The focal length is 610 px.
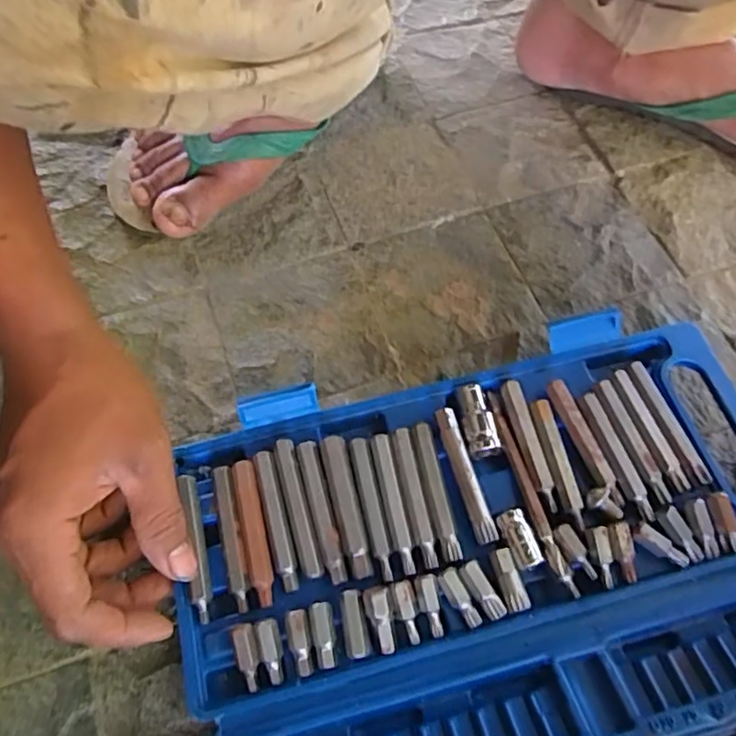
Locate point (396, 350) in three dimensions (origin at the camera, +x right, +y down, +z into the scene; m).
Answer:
(0.018, -0.011, 0.388)

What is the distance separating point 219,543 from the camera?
12.07 inches

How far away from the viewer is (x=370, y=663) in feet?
0.908

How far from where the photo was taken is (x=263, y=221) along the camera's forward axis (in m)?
0.438

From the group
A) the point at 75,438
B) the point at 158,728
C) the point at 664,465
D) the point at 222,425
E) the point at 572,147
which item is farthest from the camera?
the point at 572,147

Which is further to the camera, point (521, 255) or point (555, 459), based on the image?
point (521, 255)

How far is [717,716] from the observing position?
254mm

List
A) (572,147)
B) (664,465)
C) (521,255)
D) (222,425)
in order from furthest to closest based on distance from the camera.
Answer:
(572,147) > (521,255) > (222,425) > (664,465)

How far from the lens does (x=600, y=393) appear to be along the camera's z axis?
13.27 inches

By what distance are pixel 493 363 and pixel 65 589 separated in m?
0.261

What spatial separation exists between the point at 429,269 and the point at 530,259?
0.069 meters

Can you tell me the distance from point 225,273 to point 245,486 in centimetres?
16.5

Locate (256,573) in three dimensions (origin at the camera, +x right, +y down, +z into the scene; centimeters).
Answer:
(-5.4, 10.0, 29.4)

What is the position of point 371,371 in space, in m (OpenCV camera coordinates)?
(0.002, 0.002, 0.381)

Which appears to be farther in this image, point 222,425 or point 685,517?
point 222,425

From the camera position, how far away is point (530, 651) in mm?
278

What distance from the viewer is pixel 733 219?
1.456 feet

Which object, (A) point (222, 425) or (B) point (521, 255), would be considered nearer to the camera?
(A) point (222, 425)

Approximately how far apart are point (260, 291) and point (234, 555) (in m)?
0.182

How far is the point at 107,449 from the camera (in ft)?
0.856

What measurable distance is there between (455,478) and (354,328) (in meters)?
0.125

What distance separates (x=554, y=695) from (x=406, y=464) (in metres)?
0.125

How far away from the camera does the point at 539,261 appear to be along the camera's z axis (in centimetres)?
42.2
